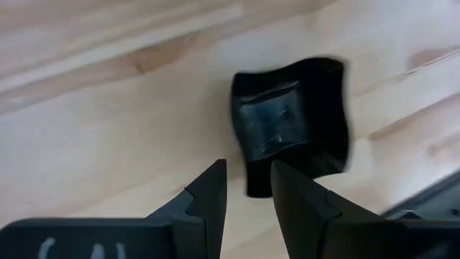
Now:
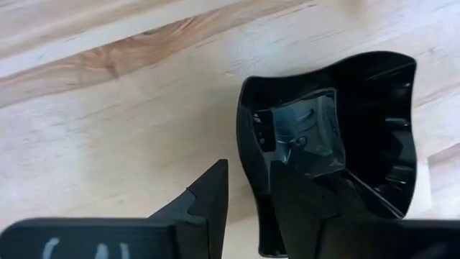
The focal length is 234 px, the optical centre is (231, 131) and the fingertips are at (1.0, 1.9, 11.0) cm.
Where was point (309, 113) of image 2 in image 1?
[280, 101]
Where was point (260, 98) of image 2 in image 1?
[245, 89]
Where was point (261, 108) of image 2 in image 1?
[247, 97]
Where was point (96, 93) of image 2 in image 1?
[126, 84]
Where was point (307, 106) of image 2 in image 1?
[279, 96]
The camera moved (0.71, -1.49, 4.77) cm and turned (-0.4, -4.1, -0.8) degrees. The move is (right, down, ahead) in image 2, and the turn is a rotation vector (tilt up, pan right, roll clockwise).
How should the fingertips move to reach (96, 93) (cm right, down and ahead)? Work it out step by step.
Match in image 1: (126, 84)
Lens distortion: small
Corrected for the turn = (126, 84) rotated by (0.4, 4.1, 0.8) degrees = (146, 82)
Shift in x = 146 − 96 = 50 px
Pixels from centre = 146 − 231 = -85 px
Depth = (focal length × move right − pixels from centre × move ahead) / shift = (234 × 0.71 − (-85) × 4.77) / 50 = (166.14 − (-405.45)) / 50 = 571.59 / 50 = 11.4 cm
Right of the camera = (x − centre x) × depth / focal length = (96 − 231) × 11.4 / 234 = -6.6 cm
Down from the camera = (y − centre y) × depth / focal length = (93 − 131) × 11.4 / 234 = -1.9 cm
Offset = (right, down, depth) − fingertips = (-6.6, -1.9, 11.4) − (1.0, 1.9, 11.0) = (-7.6, -3.8, 0.4) cm
Would closing now pinch that exact spot? no
